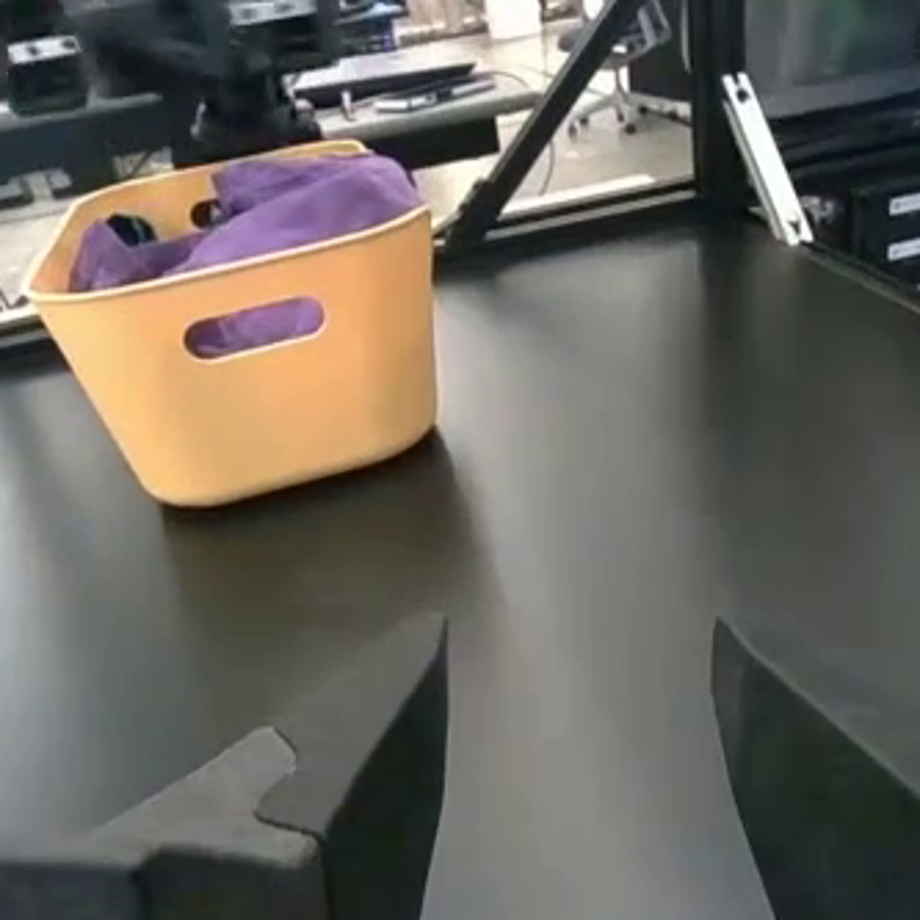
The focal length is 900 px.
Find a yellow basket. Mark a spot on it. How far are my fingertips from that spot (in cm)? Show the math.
Where the fingertips would meet: pixel (585, 649), depth ≈ 11.0 cm
Yellow basket: pixel (277, 415), depth ≈ 42.2 cm
Forward = object depth - fingertip depth = 42.2 - 11.0 = 31.2 cm
Right of the fingertips ≈ -11.6 cm
Down from the fingertips ≈ -5.6 cm
Total distance = sqrt(forward^2 + right^2 + down^2) = sqrt(31.2^2 + (-11.6)^2 + (-5.6)^2) = 33.8 cm
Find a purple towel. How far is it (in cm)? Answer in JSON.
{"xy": [294, 203], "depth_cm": 43.8}
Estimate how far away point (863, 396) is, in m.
0.450
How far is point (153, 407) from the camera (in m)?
0.402
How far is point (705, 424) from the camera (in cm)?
45.0
